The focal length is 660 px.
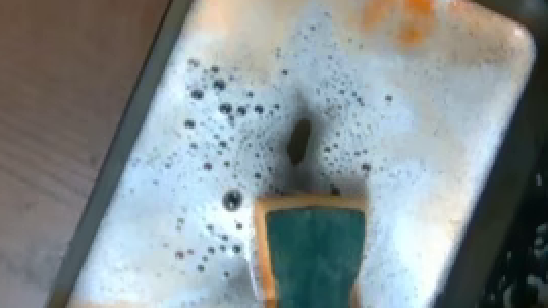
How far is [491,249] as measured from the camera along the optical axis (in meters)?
0.34

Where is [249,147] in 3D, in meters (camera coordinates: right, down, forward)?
(-0.013, -0.003, 0.341)

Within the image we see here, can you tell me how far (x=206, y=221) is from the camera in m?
0.34

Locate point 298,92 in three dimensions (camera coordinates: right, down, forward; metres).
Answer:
(0.012, -0.032, 0.340)

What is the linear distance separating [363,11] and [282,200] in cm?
10.5

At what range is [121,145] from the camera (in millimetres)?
333

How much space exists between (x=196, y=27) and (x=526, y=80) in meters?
0.17

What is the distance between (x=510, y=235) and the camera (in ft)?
1.18

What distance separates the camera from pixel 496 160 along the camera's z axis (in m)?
0.35

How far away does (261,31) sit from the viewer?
336 mm

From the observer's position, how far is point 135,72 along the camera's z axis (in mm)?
343

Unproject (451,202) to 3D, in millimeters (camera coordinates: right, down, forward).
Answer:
(92, 25, 350)

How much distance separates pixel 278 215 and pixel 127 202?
3.08 inches

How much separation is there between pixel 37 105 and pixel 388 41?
185 millimetres

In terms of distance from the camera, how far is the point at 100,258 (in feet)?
1.11

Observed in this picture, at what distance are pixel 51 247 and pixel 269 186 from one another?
0.12 meters

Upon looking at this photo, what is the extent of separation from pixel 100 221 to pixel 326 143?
0.400 feet

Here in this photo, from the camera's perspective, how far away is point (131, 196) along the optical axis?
1.106ft
